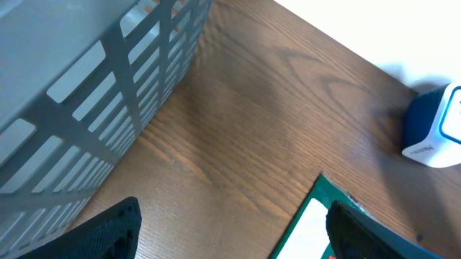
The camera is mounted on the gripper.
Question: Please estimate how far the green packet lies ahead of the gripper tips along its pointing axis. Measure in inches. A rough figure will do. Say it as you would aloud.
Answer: six inches

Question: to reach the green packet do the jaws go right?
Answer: yes

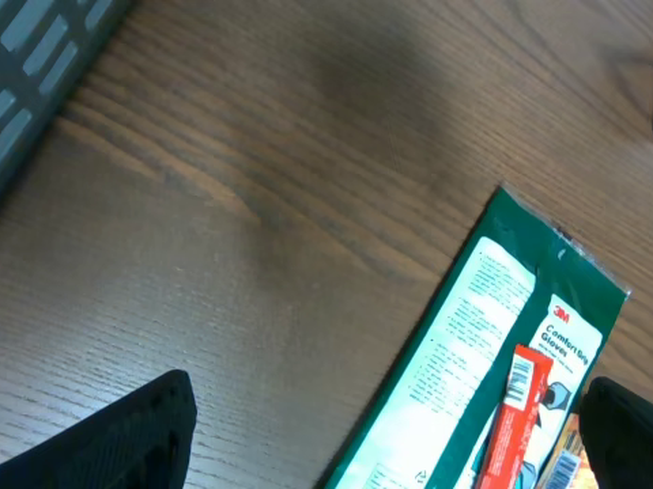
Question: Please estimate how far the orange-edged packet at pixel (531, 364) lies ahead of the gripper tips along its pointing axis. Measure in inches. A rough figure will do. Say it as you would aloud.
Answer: six inches

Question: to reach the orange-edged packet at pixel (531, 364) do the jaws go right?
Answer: yes

